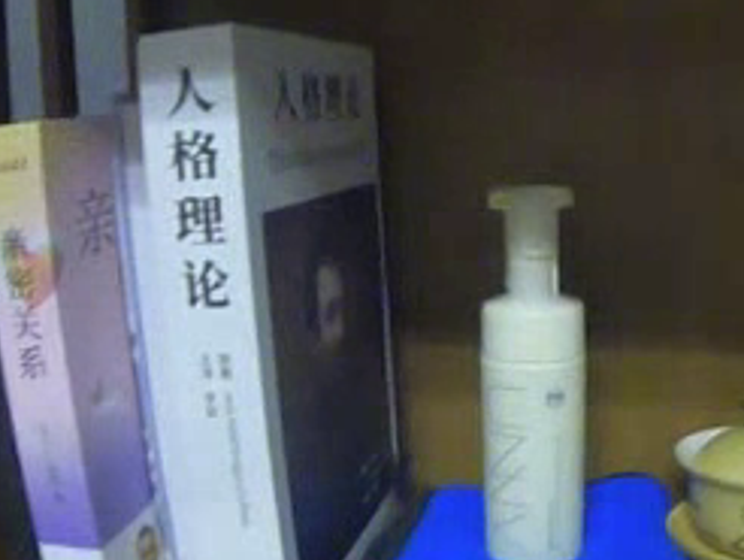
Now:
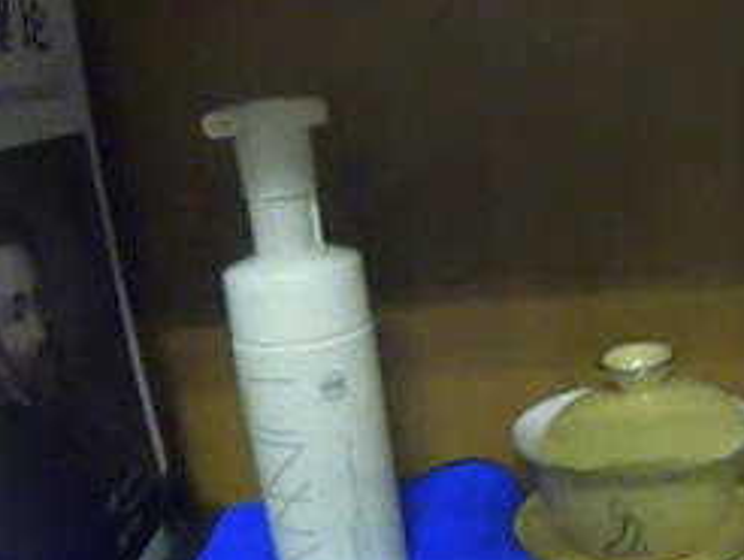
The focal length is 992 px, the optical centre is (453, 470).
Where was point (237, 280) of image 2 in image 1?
[492, 311]
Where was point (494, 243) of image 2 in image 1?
[673, 303]
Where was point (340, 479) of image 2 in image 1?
[549, 467]
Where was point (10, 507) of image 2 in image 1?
[315, 455]
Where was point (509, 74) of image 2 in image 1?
[707, 179]
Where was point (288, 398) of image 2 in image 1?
[520, 401]
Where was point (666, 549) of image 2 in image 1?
out of view
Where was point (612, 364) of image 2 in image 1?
out of view
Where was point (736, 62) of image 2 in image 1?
out of view
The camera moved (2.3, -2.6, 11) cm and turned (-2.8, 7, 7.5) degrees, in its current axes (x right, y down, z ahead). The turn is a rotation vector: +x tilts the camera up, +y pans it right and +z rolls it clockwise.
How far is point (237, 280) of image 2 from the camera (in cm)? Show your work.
Same point in image 1: (492, 311)
Lens distortion: too large to triangulate
Depth by eye ≈ 27.5 cm
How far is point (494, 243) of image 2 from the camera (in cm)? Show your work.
Same point in image 1: (673, 303)
Lens distortion: too large to triangulate
Depth by eye ≈ 36.0 cm
